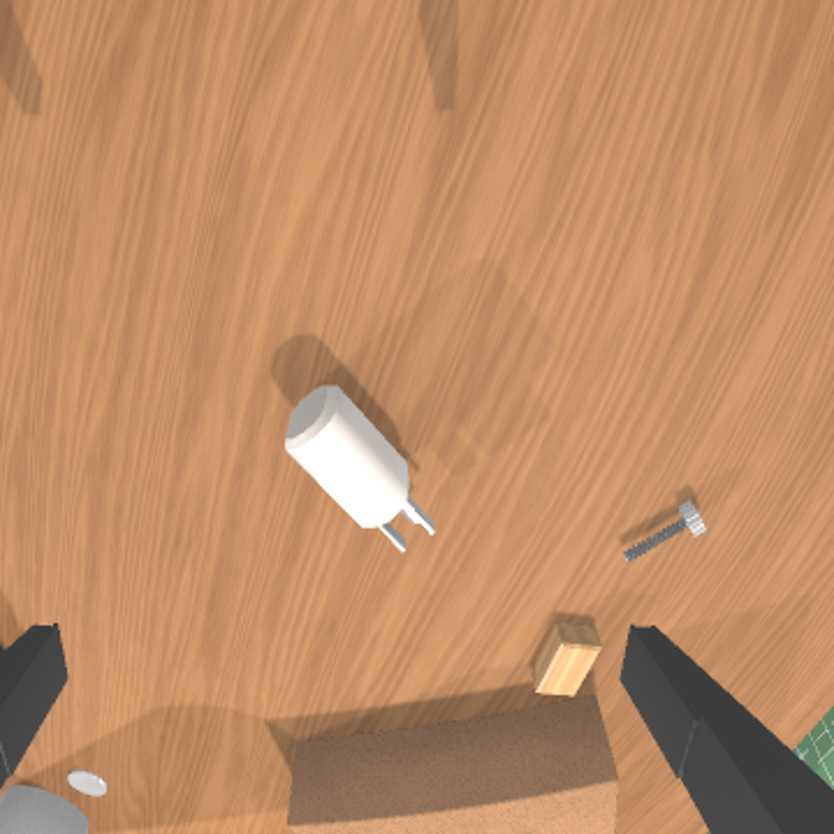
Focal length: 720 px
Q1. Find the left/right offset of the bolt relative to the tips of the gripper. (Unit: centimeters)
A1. 13 cm to the right

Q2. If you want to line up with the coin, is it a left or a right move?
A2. Left

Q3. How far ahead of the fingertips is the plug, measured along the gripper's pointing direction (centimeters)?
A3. 11 cm

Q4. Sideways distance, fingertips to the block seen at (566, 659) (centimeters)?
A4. 10 cm to the right

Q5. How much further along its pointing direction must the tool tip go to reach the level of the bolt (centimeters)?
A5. 14 cm

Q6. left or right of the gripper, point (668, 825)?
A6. Right

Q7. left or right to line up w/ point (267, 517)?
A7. Left

